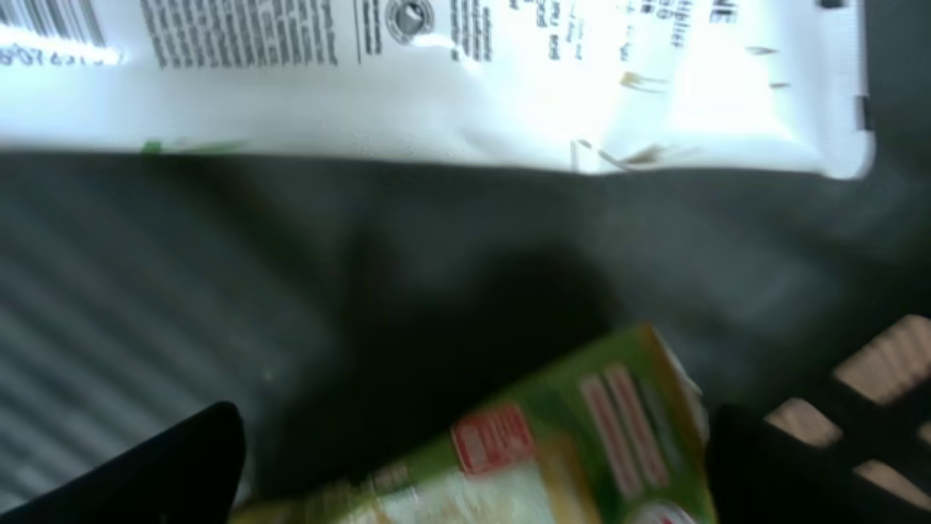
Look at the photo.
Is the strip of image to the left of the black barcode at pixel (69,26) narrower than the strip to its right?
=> yes
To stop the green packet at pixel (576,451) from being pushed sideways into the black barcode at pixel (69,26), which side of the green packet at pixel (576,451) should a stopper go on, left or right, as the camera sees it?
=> left
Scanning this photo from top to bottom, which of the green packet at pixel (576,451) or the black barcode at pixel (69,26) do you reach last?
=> the green packet
